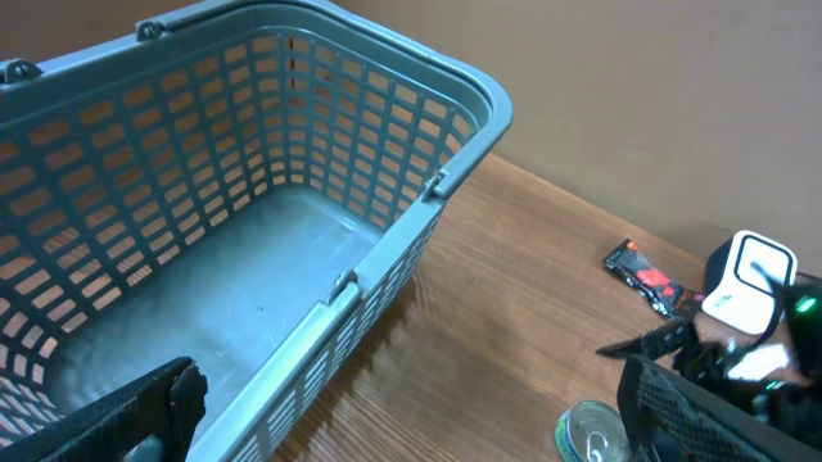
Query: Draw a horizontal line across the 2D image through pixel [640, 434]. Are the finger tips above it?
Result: Yes.
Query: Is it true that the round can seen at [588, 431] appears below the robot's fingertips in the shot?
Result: Yes.
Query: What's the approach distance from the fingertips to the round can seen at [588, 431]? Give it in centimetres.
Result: Around 23.1 centimetres to go.
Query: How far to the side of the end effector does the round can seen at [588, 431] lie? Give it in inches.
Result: It's 7.4 inches to the right.
